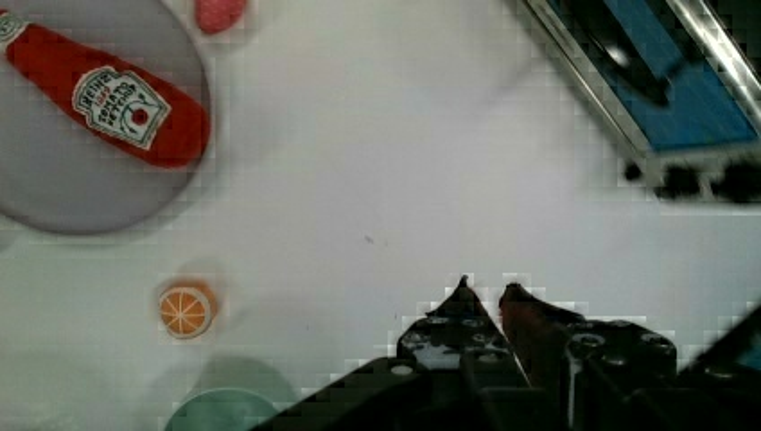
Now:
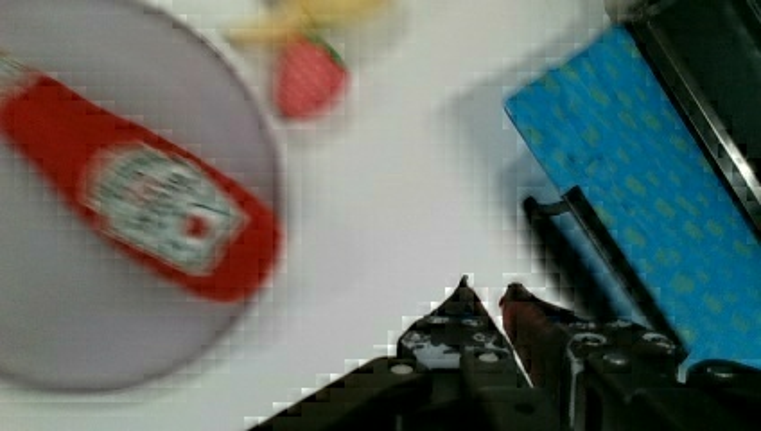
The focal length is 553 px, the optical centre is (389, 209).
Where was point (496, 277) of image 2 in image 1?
hidden
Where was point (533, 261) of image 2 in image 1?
hidden
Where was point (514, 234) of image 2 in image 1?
hidden
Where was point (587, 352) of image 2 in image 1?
on the gripper
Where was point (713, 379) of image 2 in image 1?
on the gripper
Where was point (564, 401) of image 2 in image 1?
on the gripper
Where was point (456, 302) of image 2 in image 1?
on the gripper
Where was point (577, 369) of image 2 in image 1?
on the gripper
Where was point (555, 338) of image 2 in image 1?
on the gripper
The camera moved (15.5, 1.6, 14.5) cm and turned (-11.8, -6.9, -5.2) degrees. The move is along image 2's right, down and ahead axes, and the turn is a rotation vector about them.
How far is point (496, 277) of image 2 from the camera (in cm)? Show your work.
Match in image 1: hidden, so can't triangulate
Estimated depth ≈ 39.4 cm
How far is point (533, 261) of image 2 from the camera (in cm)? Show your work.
Match in image 1: hidden, so can't triangulate
Estimated depth ≈ 38.9 cm
